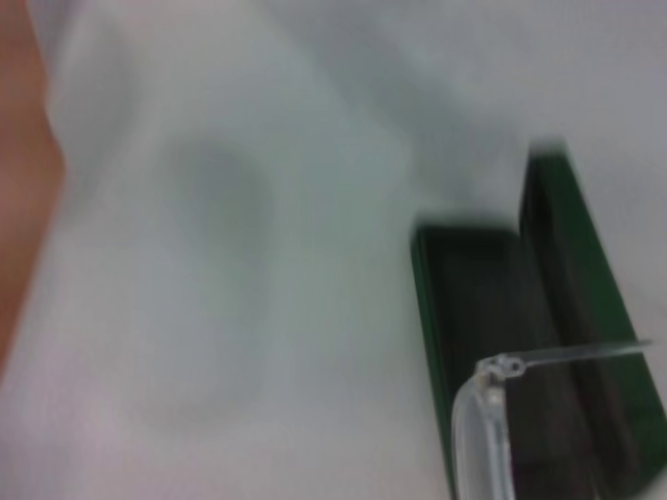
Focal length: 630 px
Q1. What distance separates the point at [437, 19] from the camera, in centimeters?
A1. It's 54.5 cm away.

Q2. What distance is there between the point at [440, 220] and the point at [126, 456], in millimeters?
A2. It's about 232 mm.

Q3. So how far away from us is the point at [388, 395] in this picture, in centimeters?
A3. Its depth is about 32.7 cm.

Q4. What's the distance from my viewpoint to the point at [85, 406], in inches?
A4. The depth is 11.6 in.

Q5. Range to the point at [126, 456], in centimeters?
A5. Roughly 28.5 cm.

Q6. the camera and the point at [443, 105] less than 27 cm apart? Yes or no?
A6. No

